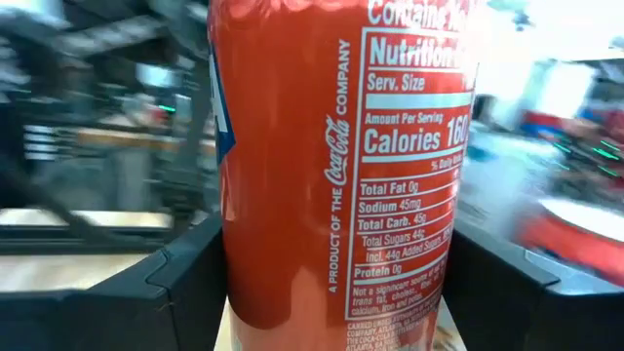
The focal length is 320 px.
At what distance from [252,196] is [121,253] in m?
0.60

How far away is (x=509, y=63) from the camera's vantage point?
3.75m

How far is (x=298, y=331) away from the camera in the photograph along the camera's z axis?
0.07m

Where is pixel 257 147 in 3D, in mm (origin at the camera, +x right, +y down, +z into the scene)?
(-10, -5, 63)

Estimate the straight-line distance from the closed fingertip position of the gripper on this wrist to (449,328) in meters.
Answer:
0.19

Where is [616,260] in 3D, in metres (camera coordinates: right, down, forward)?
(0.132, 0.038, 0.135)

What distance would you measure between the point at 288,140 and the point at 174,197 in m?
0.56

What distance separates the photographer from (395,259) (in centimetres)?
6.8

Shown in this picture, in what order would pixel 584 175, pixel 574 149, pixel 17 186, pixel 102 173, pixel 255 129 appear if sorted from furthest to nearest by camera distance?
1. pixel 574 149
2. pixel 584 175
3. pixel 102 173
4. pixel 17 186
5. pixel 255 129

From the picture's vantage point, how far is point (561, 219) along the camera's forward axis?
15.4cm

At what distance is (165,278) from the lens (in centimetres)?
6.2

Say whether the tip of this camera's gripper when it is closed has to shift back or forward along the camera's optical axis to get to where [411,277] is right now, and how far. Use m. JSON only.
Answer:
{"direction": "back", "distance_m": 0.038}

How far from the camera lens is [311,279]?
0.07 m

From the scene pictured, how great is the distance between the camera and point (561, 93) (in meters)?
3.67

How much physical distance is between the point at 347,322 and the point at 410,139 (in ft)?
0.14

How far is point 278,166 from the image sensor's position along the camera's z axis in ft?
0.20

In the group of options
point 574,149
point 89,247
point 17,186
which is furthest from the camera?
point 574,149

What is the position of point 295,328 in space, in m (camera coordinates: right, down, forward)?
(-0.003, 0.035, 0.071)

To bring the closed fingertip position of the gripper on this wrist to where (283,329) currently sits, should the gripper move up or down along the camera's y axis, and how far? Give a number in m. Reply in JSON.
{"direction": "down", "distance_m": 0.018}

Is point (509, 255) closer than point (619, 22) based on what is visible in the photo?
Yes

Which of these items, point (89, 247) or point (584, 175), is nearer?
point (89, 247)

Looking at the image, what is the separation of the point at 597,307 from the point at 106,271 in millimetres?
614

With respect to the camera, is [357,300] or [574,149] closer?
[357,300]

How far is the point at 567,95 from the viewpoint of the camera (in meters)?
3.65

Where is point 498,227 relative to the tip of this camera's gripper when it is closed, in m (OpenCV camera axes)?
(0.116, 0.018, 0.101)

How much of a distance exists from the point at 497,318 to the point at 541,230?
4.55 inches

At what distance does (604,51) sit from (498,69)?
1065 mm
